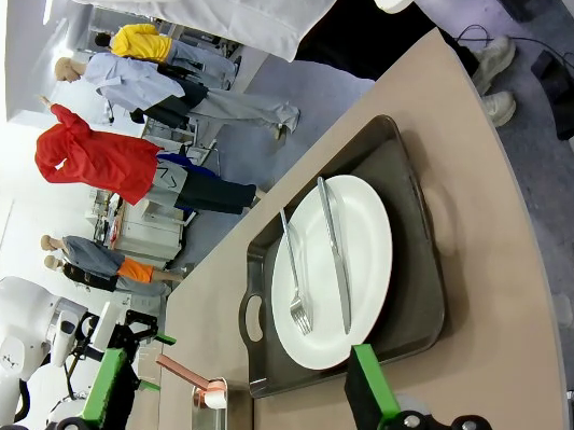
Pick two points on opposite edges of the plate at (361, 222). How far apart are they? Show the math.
True size ≈ 25.4 cm
Edges: (310, 367), (353, 176)
Size in pixels = √((353 - 310)² + (367 - 176)²) = 196 px
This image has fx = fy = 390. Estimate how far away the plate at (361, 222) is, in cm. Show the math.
Depth = focal length × true size / size in pixels = 390 × 25.4 / 196 = 50.5 cm
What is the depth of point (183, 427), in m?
0.95
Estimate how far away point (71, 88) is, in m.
4.48
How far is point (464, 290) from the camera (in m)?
0.33
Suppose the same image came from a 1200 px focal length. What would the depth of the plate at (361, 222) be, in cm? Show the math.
Depth = focal length × true size / size in pixels = 1200 × 25.4 / 196 = 155.5 cm
